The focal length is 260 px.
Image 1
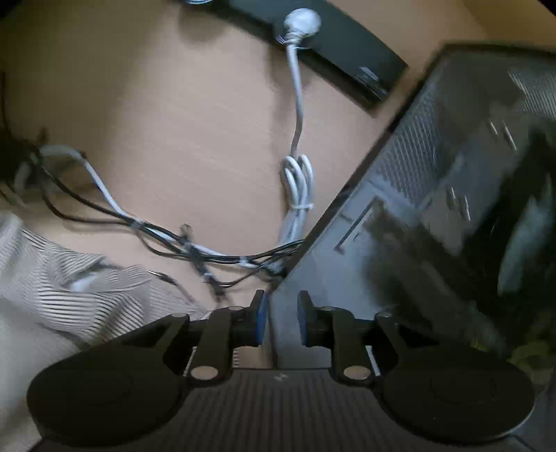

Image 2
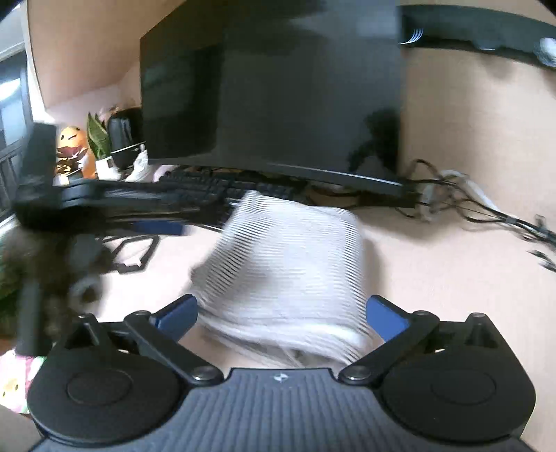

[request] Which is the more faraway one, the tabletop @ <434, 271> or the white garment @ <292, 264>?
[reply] The tabletop is farther.
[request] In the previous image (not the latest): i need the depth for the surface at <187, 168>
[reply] Close to 33.2 centimeters.
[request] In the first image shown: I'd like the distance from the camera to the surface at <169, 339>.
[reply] It's roughly 6.9 centimeters from the lens.
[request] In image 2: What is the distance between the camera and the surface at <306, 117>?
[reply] I'd say 30.6 centimeters.
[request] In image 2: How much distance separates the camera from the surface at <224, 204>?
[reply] The surface at <224, 204> sits about 43.1 centimeters away.
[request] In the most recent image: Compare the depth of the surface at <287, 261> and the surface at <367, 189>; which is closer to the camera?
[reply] Going with the surface at <287, 261>.
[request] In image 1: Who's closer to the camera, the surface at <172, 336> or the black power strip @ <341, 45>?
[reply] Should be the surface at <172, 336>.
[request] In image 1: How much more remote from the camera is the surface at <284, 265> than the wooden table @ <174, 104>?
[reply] by 9.2 centimeters
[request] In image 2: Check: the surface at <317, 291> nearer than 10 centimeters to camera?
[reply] No
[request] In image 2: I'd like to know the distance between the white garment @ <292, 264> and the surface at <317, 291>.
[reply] roughly 3.5 centimeters
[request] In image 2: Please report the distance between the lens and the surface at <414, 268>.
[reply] Its depth is about 28.8 centimeters.
